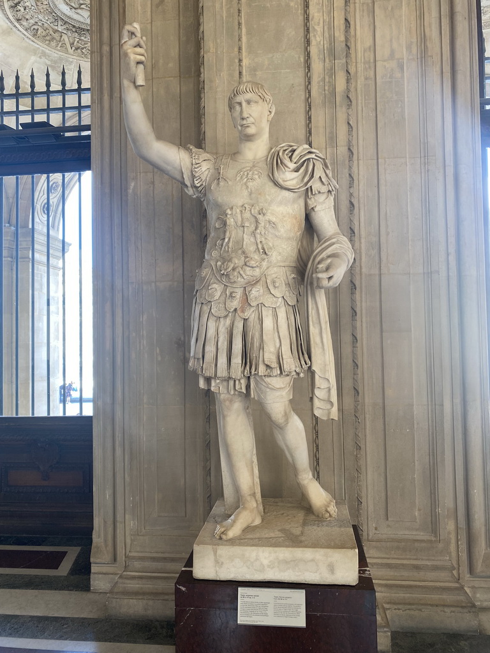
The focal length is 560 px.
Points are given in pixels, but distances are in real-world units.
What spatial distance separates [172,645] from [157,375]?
1.64m

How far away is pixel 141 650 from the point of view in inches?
124

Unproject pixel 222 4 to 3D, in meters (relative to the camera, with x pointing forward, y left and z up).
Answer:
(3.77, 0.15, 2.18)

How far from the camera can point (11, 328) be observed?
24.4 feet

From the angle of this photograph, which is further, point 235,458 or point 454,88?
point 454,88

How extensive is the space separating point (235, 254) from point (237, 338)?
411 mm

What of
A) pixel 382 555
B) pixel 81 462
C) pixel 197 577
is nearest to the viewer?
pixel 197 577

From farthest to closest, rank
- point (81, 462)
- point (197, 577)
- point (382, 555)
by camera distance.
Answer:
1. point (81, 462)
2. point (382, 555)
3. point (197, 577)

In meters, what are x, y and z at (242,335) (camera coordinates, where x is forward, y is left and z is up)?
(2.72, 0.01, -0.05)

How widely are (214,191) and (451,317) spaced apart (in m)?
1.78

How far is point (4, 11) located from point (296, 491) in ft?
26.3

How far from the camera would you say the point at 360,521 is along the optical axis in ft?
11.7

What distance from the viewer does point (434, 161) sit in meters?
3.63

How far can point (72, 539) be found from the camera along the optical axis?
15.9 ft

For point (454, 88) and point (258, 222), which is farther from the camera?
point (454, 88)

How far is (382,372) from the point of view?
11.9 feet

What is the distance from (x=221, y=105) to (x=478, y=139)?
1.72 metres

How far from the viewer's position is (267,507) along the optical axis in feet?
10.2

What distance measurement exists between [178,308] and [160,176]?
0.92 m

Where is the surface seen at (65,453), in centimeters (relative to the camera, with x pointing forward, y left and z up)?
(510, 165, -117)

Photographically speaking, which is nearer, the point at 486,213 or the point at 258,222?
the point at 258,222

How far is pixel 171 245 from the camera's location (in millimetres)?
3846

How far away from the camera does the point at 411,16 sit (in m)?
3.70
